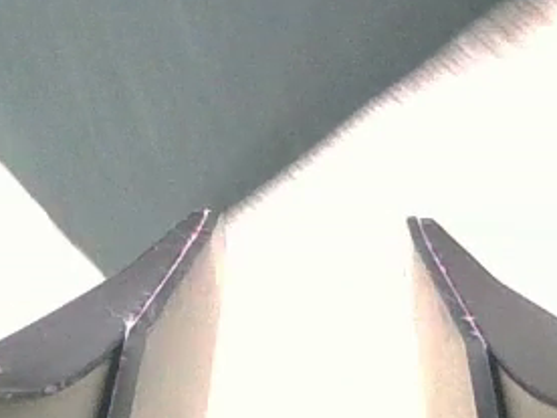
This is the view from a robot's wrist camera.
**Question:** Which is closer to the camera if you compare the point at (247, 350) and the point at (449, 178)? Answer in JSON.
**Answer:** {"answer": "point at (449, 178)"}

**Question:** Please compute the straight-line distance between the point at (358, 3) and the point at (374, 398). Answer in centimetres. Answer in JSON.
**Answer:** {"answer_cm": 11.8}

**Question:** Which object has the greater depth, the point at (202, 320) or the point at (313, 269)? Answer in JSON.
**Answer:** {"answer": "point at (313, 269)"}

